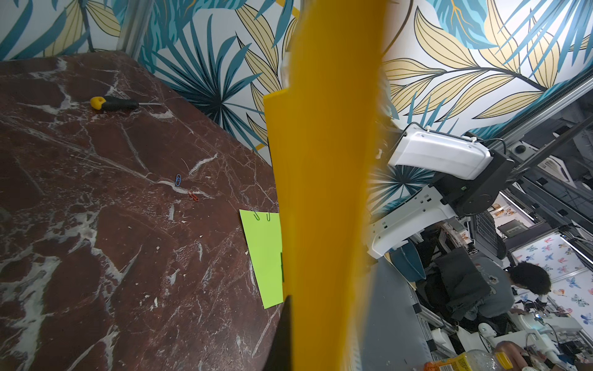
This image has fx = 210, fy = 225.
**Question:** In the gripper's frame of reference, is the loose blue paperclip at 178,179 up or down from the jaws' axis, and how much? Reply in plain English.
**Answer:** It's 10.3 cm down.

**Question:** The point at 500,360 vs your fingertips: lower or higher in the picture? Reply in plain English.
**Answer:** In the picture, the point at 500,360 appears lower than the fingertips.

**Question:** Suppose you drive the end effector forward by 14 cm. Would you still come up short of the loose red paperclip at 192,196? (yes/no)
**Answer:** Yes

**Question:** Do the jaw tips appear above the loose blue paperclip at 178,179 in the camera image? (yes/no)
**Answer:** No.

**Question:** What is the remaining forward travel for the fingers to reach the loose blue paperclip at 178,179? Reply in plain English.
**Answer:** About 33.6 cm.

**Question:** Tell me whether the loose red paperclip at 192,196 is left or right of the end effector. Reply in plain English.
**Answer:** It's left for the loose red paperclip at 192,196.

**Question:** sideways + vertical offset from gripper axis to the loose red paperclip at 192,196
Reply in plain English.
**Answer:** Move 22.0 cm left and 13.3 cm down.

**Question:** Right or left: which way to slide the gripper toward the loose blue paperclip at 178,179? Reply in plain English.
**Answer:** Hmm, left.

